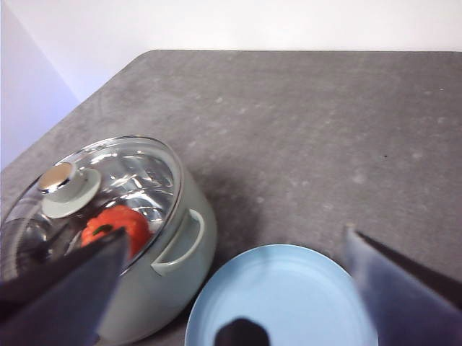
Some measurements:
hey, could you tell me where the lid is compared to the gripper's fingertips? i'd like x, y, z in centimeters, with the camera's axes being x right, y down, z forward.
Answer: -15.5, -2.7, 34.3
